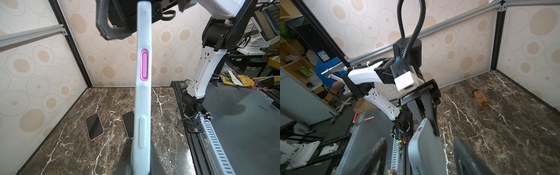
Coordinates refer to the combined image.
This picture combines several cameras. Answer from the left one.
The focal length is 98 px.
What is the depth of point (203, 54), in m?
0.356
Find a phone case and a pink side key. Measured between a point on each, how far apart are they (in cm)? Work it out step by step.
Phone case: pixel (143, 93), depth ≈ 6.3 cm
Pink side key: pixel (144, 66), depth ≈ 6.5 cm
Offset across the image ≈ 1.7 cm
Depth offset = 6.5 − 6.3 = 0.2 cm
Total distance = √(offset across the image² + depth offset²) = √(1.7² + 0.2²) = 1.7 cm
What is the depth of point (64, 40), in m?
0.655
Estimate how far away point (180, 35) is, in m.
0.612
